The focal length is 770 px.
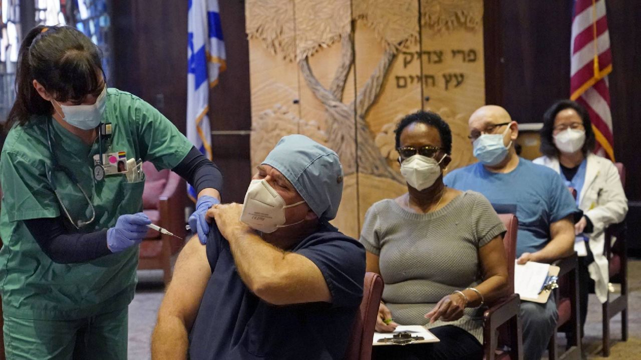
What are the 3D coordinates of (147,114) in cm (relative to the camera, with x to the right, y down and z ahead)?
(-51, -20, 228)

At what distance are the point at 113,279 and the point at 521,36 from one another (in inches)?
195

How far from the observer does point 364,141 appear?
525 centimetres

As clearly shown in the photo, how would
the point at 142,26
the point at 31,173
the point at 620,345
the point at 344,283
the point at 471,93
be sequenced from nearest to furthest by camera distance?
the point at 344,283 → the point at 31,173 → the point at 620,345 → the point at 471,93 → the point at 142,26

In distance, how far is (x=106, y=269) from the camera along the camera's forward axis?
2121 millimetres

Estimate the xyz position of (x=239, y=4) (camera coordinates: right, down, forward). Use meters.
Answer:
(-0.77, -1.67, 7.30)

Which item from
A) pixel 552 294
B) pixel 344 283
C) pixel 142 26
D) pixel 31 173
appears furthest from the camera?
pixel 142 26

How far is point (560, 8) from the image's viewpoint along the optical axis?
6.19 metres

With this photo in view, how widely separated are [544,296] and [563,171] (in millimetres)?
1403

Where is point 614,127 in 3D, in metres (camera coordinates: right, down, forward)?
(2.33, -0.42, 6.09)

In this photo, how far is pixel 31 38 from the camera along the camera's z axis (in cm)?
205

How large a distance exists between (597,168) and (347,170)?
1779 millimetres

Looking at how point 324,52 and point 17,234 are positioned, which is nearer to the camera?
point 17,234

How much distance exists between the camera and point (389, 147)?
5.20 meters

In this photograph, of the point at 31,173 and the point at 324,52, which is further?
the point at 324,52

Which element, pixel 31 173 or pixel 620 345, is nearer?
pixel 31 173

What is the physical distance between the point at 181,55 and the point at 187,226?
5.85m

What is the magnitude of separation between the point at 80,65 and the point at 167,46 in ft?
19.1

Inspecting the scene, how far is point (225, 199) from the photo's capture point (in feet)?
24.9

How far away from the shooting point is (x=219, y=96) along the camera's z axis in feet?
24.4

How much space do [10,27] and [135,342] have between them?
2.94 metres

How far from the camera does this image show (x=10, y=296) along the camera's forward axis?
209cm

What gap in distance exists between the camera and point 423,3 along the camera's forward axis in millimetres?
5020
